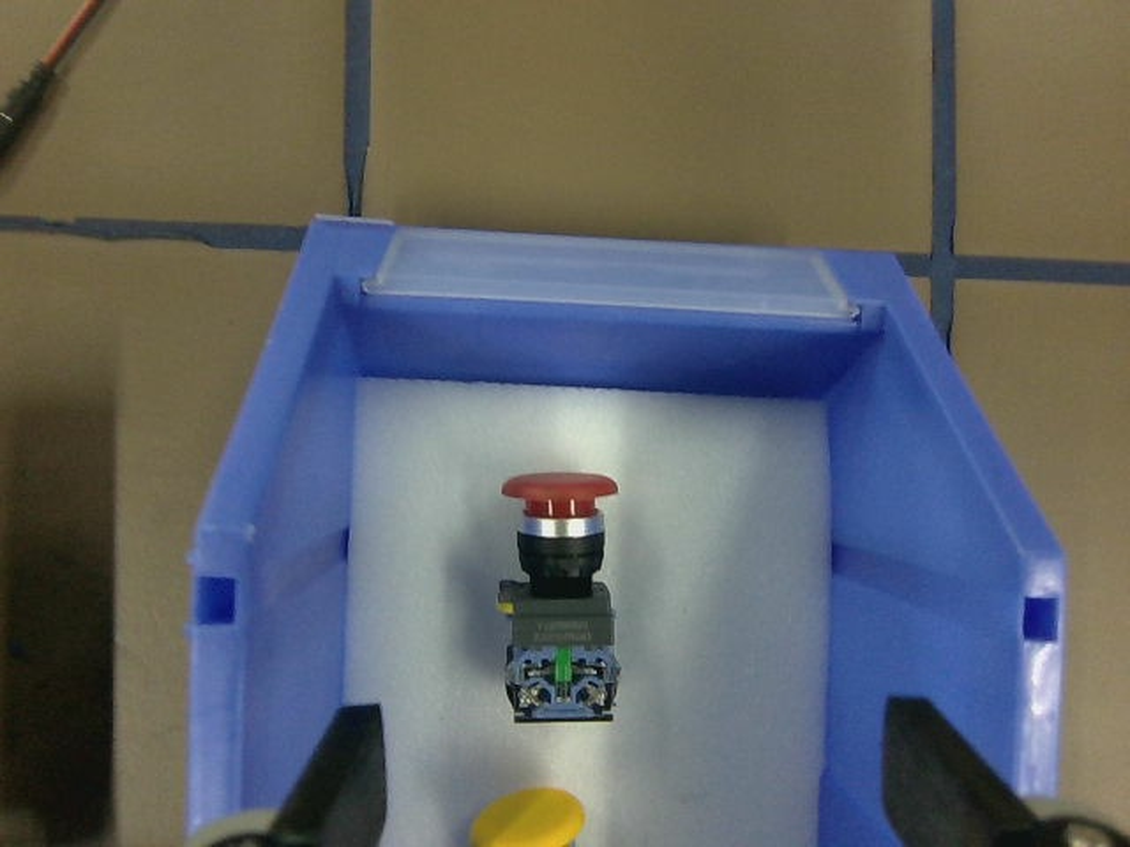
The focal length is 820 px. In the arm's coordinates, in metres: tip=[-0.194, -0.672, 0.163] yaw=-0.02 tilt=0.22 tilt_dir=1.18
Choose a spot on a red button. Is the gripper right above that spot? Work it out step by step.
Red button: at (555, 494)
Where the gripper would land: (582, 635)
Error right in the picture ≈ -0.009 m
Error up in the picture ≈ 0.045 m
Picture right, in the arm's axes = (cos(yaw), sin(yaw)) = (cos(-0.02), sin(-0.02)) = (1.000, -0.020)
Picture up, in the arm's axes = (-sin(yaw), cos(yaw)) = (0.020, 1.000)
Move = error right × picture right + error up × picture up = -0.009 × (1.000, -0.020) + 0.045 × (0.020, 1.000) = (-0.008, 0.045) m
Target = tip + move = (-0.194, -0.672) + (-0.008, 0.045) = (-0.202, -0.627) m
Distance to move = √((-0.008)² + 0.045²) = 0.046 m
Lined up (within 0.02 m)? 0.046 ≥ 0.02, so no
